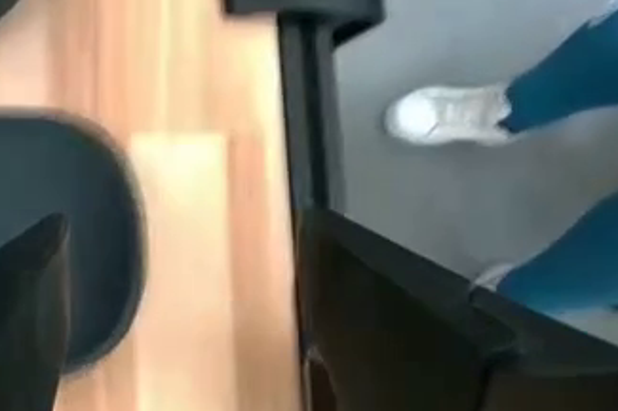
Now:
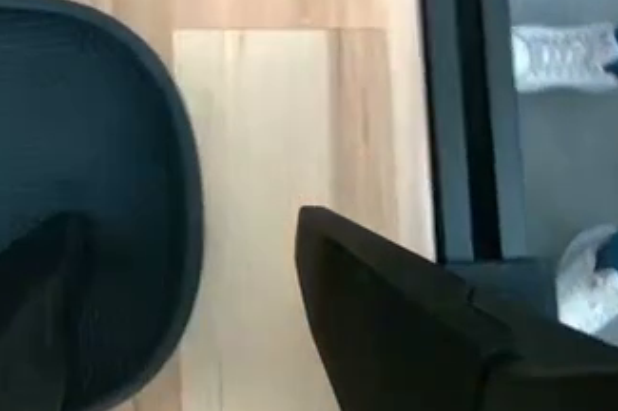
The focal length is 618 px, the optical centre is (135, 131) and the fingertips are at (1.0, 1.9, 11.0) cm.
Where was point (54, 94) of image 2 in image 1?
[54, 177]
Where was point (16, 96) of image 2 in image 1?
[30, 179]
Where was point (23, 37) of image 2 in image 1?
[36, 142]
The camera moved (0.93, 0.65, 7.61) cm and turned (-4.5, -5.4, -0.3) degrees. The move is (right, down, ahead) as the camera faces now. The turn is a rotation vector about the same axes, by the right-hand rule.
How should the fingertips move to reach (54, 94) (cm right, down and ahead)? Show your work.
Same point in image 1: (54, 177)
Lens distortion: small
Without the rotation = (54, 177) rotated by (4.5, 5.4, 0.3) degrees = (113, 128)
Disparity in x = 113 - 54 = 59 px
Pixels from centre = 113 - 135 = -22 px
Depth = (focal length * move right - pixels from centre * move ahead) / disparity = (618 * 0.93 - (-22) * 7.61) / 59 = (574.74 - (-167.42)) / 59 = 742.16 / 59 = 12.6 cm
Right of the camera = (x - centre x) * depth / focal length = (54 - 135) * 12.6 / 618 = -1.7 cm
Down from the camera = (y - centre y) * depth / focal length = (94 - 131) * 12.6 / 618 = -0.8 cm
From the fingertips = (right, down, depth) - fingertips = (-1.7, -0.8, 12.6) - (1.0, 1.9, 11.0) = (-2.7, -2.7, 1.6) cm
Would closing now pinch that exact spot? no
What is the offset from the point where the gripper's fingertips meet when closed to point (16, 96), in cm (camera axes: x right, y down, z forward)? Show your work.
Same point in image 1: (30, 179)
Lens distortion: small
Without the rotation = (30, 179) rotated by (4.5, 5.4, 0.3) degrees = (89, 130)
Disparity in x = 89 - 16 = 73 px
Pixels from centre = 89 - 135 = -46 px
Depth = (focal length * move right - pixels from centre * move ahead) / disparity = (618 * 0.93 - (-46) * 7.61) / 73 = (574.74 - (-350.06)) / 73 = 924.8 / 73 = 12.7 cm
Right of the camera = (x - centre x) * depth / focal length = (16 - 135) * 12.7 / 618 = -2.4 cm
Down from the camera = (y - centre y) * depth / focal length = (96 - 131) * 12.7 / 618 = -0.7 cm
From the fingertips = (right, down, depth) - fingertips = (-2.4, -0.7, 12.7) - (1.0, 1.9, 11.0) = (-3.4, -2.6, 1.7) cm
Would closing now pinch that exact spot? no
